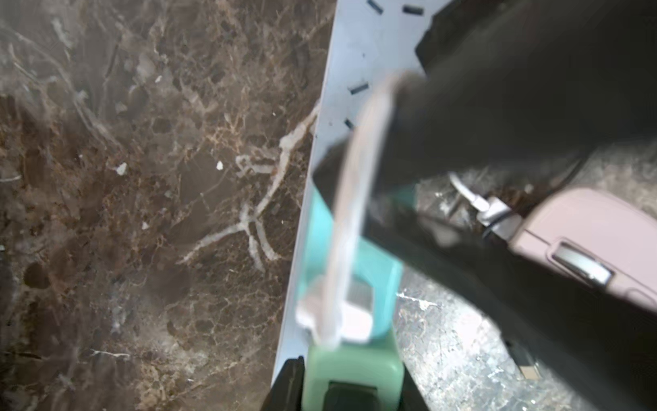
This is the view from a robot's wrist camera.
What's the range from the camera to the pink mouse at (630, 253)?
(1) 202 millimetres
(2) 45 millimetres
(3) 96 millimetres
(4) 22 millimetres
(3)

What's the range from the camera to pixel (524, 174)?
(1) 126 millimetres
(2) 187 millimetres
(1)

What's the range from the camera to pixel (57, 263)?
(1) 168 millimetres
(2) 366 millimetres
(1)

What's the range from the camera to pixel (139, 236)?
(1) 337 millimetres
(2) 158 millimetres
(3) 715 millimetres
(2)

